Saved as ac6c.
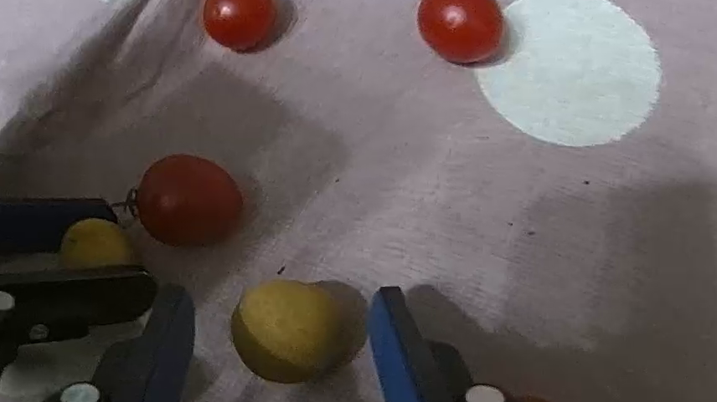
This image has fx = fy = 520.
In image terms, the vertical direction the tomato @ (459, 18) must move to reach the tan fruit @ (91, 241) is down.
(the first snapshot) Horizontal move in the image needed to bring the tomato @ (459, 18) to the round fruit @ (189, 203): left.
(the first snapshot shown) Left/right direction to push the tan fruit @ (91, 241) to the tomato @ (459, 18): right.
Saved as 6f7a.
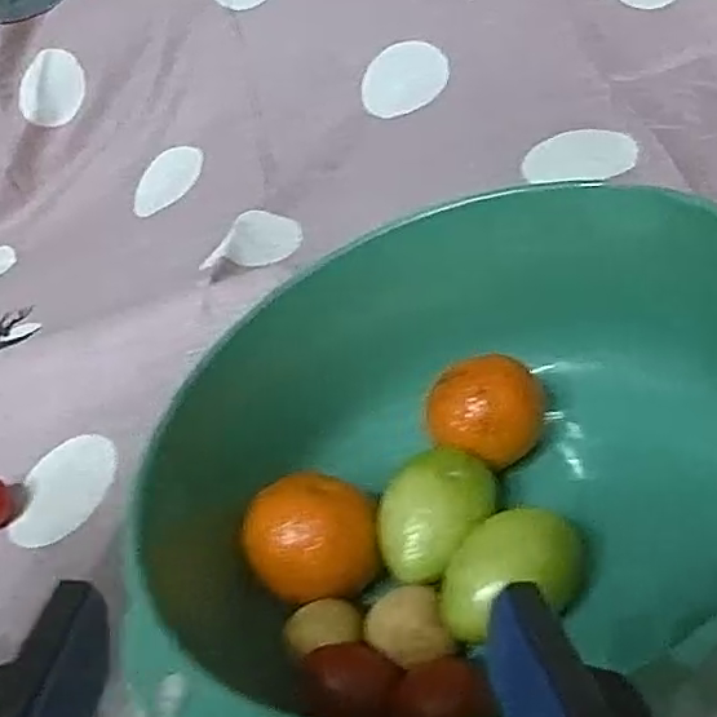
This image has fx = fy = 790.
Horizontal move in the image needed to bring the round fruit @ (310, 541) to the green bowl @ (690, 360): right.
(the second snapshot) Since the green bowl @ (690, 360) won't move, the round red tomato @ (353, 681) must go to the right in the image to meet it.
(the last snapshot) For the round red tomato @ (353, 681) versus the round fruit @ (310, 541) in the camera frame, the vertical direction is down.
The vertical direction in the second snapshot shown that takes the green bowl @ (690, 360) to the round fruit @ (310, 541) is down.
